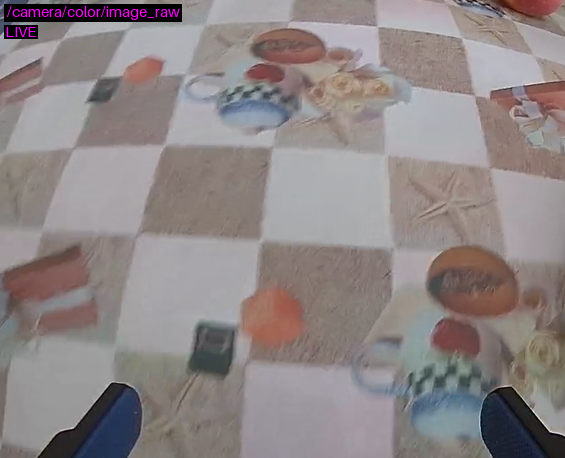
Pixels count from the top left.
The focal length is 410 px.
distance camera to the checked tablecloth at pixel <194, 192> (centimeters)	23
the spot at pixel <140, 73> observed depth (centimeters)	27
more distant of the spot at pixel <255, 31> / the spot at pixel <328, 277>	spot at pixel <255, 31>
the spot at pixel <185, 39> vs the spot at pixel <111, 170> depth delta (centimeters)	5
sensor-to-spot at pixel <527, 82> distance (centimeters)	26
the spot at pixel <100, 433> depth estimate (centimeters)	8
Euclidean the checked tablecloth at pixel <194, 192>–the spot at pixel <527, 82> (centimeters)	26
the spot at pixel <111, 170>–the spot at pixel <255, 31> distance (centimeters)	15
